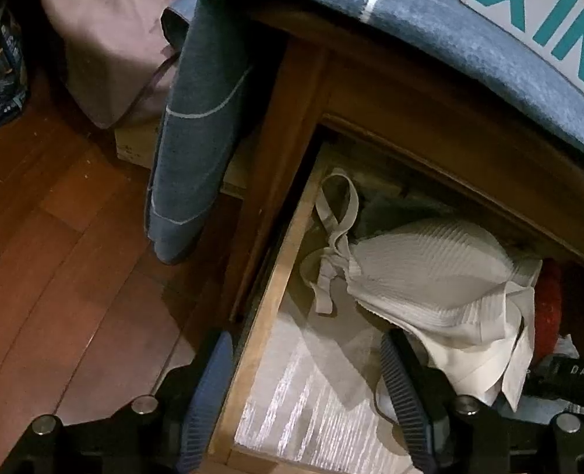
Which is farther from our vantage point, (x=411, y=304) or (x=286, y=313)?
(x=286, y=313)

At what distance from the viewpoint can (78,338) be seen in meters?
0.440

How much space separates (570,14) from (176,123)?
21.3cm

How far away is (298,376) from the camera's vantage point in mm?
255

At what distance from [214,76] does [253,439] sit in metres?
0.227

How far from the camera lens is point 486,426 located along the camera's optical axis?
66mm

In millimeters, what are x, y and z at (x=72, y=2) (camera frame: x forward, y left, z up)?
(380, 339, 356)

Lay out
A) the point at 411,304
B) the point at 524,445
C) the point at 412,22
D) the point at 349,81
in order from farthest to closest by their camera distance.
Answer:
the point at 411,304, the point at 349,81, the point at 412,22, the point at 524,445

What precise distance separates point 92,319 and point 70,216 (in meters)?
0.188

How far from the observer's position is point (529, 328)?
0.216m

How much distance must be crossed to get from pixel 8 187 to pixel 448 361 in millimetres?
725

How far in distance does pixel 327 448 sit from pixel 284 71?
9.89 inches

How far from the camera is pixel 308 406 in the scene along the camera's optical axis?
0.245 meters

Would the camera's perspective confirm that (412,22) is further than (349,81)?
No

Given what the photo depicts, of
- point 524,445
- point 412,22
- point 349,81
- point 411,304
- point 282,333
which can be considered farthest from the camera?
point 282,333

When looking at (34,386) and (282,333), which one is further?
(34,386)

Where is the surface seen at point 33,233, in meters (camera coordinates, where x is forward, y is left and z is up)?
(0.491, 0.438, 0.006)

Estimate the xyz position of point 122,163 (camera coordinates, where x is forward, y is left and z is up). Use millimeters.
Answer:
(605, 318, 137)

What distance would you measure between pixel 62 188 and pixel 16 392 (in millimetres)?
359

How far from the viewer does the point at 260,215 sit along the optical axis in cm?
28.2

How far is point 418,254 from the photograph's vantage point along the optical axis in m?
0.246

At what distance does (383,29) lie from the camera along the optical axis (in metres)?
0.093

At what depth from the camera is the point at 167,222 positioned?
275 mm
